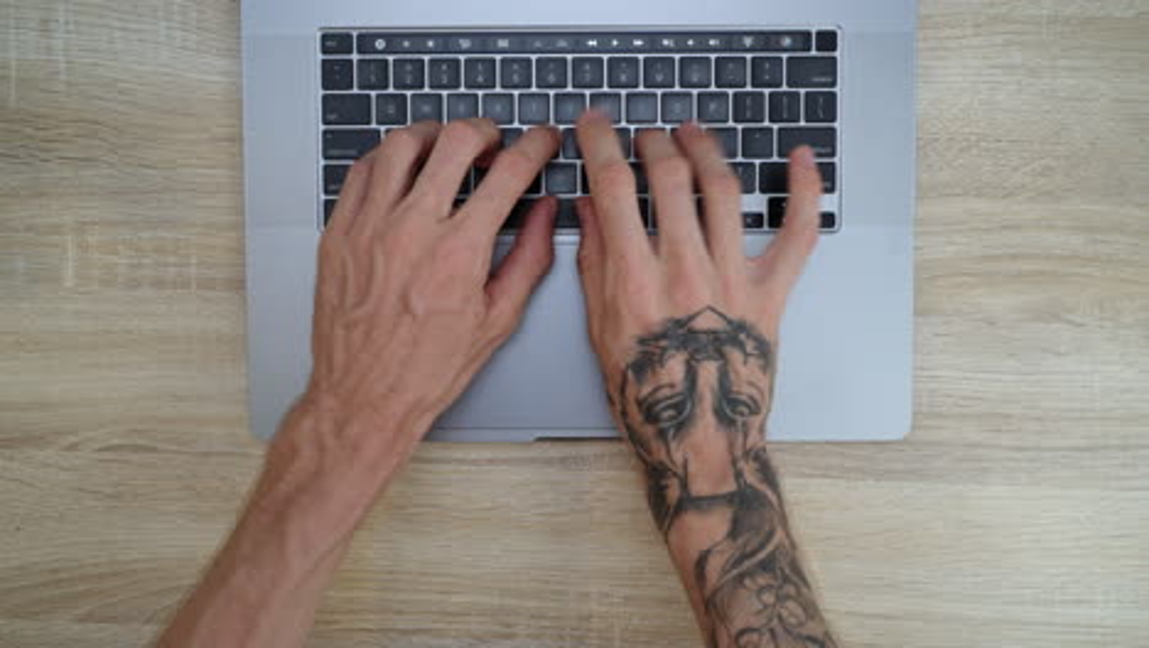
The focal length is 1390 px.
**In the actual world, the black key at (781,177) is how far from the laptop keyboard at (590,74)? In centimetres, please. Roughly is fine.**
12 cm

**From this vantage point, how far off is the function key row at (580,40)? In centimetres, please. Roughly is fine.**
74 cm

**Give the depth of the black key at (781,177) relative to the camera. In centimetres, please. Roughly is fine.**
74 cm

